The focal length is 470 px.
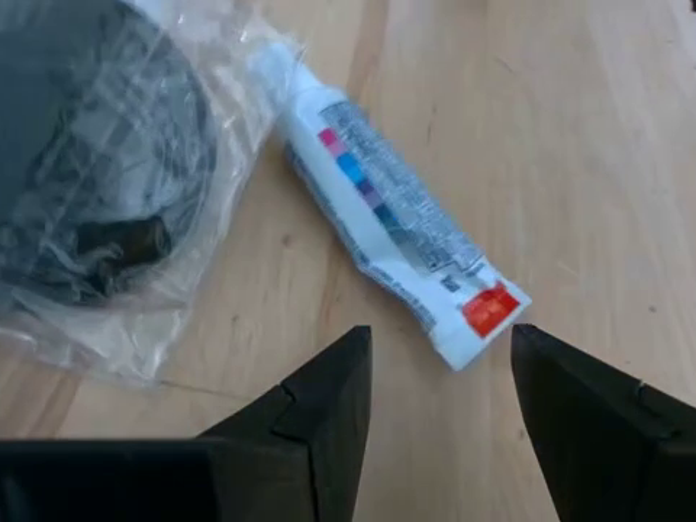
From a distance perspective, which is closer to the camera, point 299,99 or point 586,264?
point 299,99

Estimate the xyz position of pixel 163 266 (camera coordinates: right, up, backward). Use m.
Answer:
(-0.042, -0.001, -0.111)

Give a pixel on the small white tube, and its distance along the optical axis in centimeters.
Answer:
(393, 218), 12.2 centimeters

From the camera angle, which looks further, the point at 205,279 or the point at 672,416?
the point at 205,279

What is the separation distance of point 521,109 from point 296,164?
0.111 metres

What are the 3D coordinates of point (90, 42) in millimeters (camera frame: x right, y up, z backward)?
(-56, 48, -109)

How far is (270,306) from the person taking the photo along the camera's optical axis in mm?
119

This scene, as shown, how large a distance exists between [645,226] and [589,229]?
0.032 meters

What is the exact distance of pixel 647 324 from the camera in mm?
150

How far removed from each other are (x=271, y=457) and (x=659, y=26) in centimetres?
34.5

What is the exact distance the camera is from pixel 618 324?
5.77 inches

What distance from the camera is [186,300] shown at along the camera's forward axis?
0.114 m

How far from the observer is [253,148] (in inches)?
5.33

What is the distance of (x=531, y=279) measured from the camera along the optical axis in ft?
0.478

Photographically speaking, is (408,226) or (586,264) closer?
(408,226)

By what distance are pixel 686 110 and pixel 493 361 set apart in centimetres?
20.4

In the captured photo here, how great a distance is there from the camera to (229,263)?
12.2 cm

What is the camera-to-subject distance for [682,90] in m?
0.240
